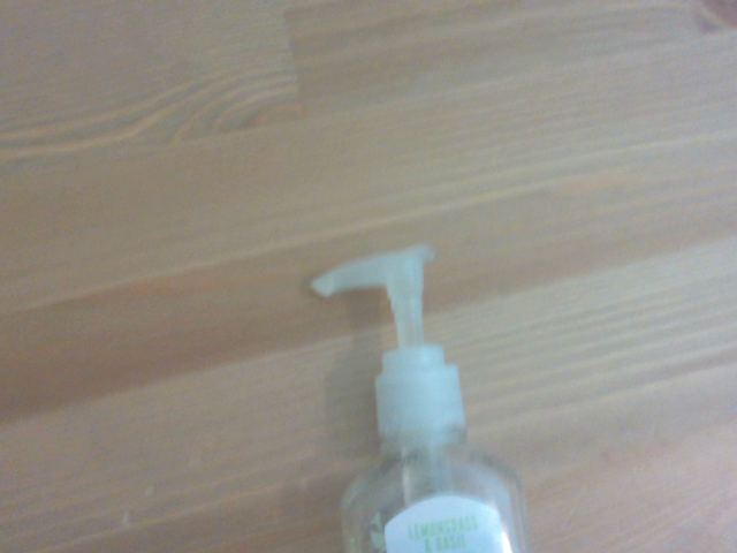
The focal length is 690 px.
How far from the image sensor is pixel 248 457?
23.1 centimetres

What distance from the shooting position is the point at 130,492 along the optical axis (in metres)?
0.225

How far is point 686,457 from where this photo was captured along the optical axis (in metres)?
0.241

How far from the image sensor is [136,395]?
0.765ft

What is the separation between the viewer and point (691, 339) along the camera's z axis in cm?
25.3

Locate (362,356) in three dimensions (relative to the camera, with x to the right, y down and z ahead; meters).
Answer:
(-0.001, 0.025, 0.242)

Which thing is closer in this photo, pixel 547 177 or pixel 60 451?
pixel 60 451

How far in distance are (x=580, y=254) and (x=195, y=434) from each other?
0.497 ft

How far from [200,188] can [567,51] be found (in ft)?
0.505

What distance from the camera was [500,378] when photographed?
0.244 meters

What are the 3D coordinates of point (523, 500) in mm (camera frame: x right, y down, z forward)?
(53, 72, 235)

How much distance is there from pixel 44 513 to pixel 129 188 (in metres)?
0.113

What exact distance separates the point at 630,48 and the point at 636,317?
111 mm

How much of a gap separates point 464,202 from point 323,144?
5.8 cm

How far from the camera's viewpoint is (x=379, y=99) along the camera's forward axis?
26.9 centimetres

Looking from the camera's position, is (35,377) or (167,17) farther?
(167,17)

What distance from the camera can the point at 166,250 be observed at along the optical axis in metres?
0.248

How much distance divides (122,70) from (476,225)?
14.5 centimetres

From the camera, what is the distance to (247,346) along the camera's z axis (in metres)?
0.240

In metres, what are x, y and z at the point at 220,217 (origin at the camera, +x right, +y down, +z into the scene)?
(-0.052, -0.025, 0.253)
